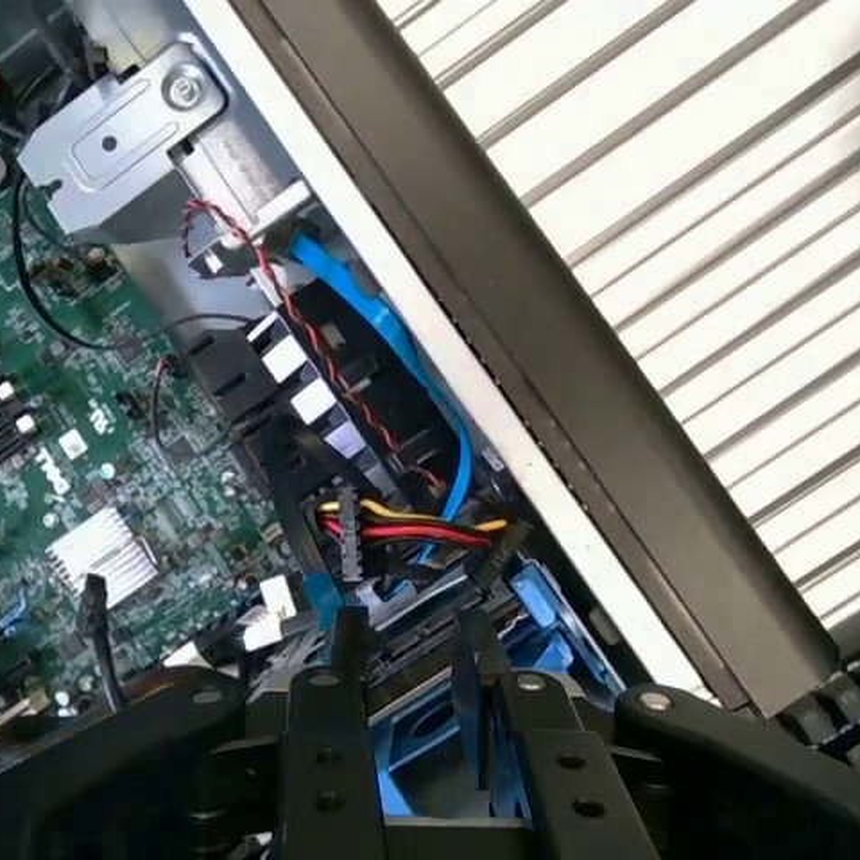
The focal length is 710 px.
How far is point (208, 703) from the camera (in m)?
0.10
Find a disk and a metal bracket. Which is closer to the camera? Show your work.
Disk: at (416, 755), depth ≈ 24.1 cm
Metal bracket: at (117, 135), depth ≈ 28.4 cm
Compare the depths: 24.1 < 28.4
Answer: disk
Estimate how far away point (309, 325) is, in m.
0.27
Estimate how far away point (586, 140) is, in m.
0.37
